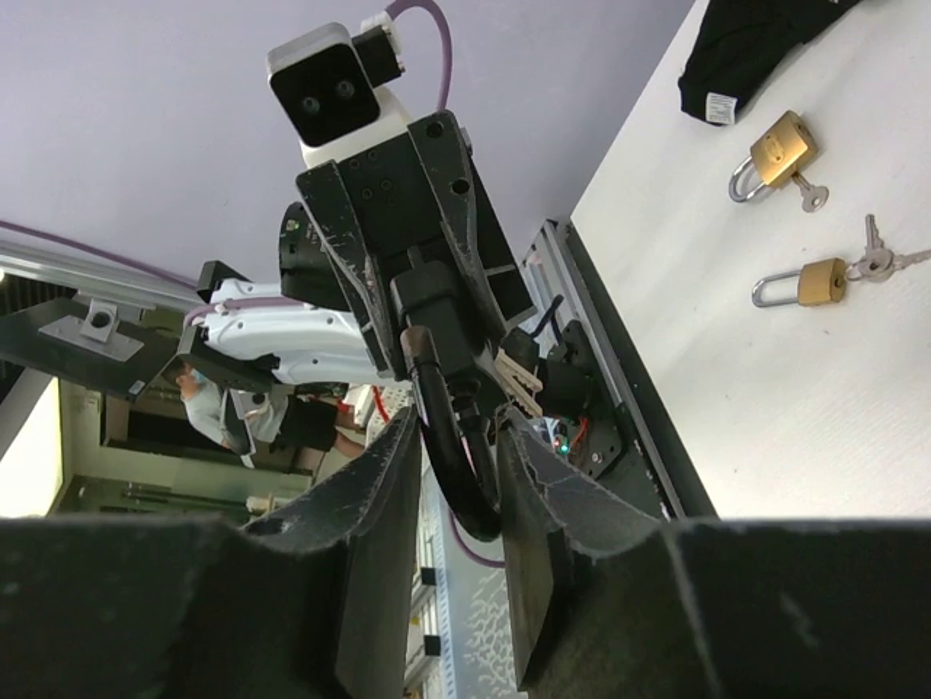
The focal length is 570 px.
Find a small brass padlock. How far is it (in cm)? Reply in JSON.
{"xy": [822, 280], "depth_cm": 37.6}
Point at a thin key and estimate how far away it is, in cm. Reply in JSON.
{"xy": [812, 195], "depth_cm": 41.4}
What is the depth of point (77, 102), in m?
0.66
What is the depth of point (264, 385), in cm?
54.9
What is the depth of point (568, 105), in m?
0.73
